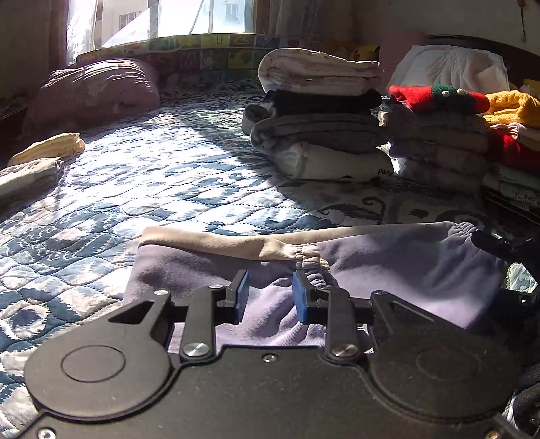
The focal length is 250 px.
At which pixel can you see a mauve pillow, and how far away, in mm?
(98, 91), 790 mm

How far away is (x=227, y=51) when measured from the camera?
53.16 inches

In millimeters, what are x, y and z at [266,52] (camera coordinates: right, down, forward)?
(-28, -1099, 1417)

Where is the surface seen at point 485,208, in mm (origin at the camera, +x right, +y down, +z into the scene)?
(425, -18, 365)

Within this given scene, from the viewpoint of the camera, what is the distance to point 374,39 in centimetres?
134.4

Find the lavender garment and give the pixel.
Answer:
(388, 270)

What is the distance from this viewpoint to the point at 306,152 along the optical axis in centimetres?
37.2

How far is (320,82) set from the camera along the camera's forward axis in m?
0.39

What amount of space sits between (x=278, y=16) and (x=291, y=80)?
142.4 cm

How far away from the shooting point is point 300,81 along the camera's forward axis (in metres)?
0.39

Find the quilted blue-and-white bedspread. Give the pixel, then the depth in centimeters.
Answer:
(169, 188), 36.8 centimeters

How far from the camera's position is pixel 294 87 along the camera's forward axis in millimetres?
389

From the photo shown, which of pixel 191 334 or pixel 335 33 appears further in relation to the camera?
pixel 335 33

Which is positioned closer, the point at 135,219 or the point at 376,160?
the point at 135,219

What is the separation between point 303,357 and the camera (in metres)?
0.06

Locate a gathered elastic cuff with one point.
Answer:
(312, 262)

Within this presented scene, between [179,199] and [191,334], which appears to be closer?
[191,334]

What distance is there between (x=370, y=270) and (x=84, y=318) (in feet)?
0.86

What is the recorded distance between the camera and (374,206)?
352 millimetres

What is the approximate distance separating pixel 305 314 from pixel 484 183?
489mm

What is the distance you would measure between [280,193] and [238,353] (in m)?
0.32
